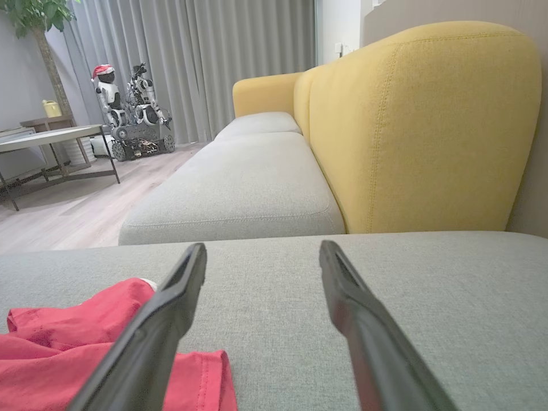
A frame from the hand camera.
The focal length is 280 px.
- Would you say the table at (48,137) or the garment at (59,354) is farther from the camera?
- The table.
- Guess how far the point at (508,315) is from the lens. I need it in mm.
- About 272 mm.
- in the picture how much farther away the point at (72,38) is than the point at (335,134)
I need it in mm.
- About 2552 mm.
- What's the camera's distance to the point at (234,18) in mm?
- About 3335 mm.
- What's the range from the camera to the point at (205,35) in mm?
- About 3395 mm.
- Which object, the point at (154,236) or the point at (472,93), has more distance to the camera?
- The point at (154,236).
